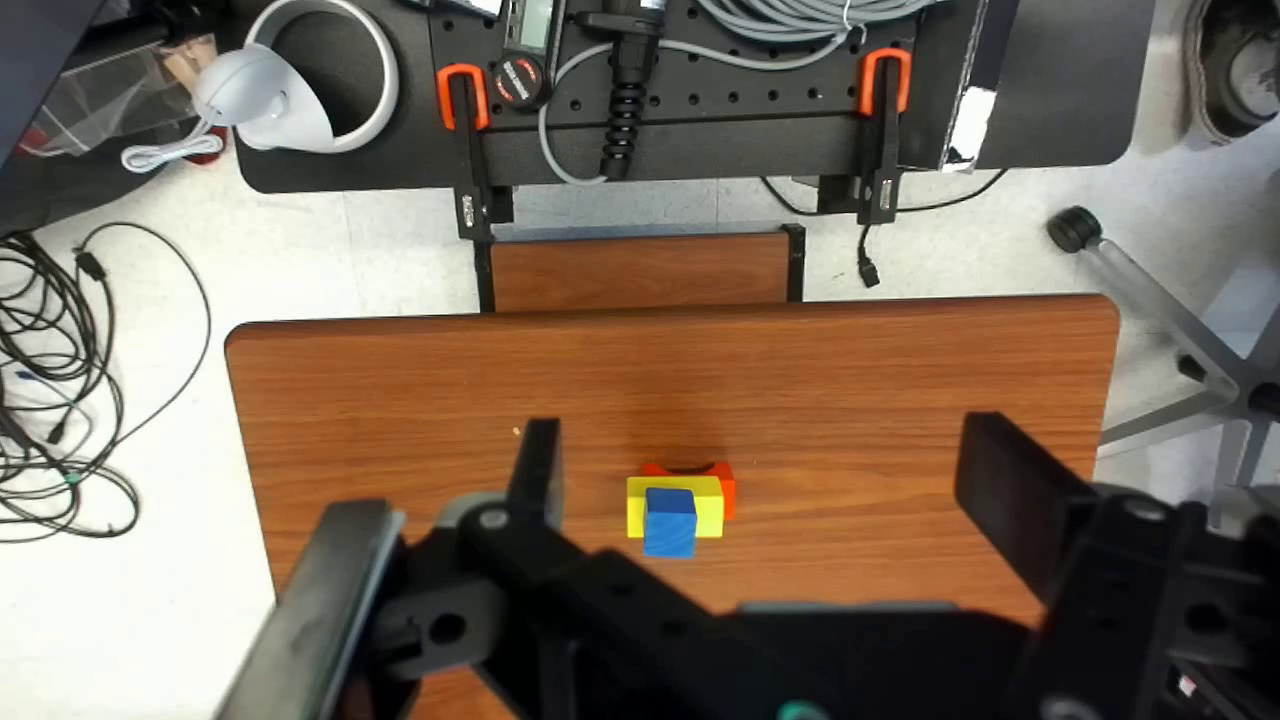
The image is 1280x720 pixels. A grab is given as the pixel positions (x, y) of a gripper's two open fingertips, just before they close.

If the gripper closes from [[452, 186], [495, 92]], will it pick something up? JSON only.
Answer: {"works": false, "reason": "slips"}

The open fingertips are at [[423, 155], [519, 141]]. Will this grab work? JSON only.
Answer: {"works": true}

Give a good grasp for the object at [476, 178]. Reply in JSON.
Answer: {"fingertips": [[440, 156], [498, 154]]}

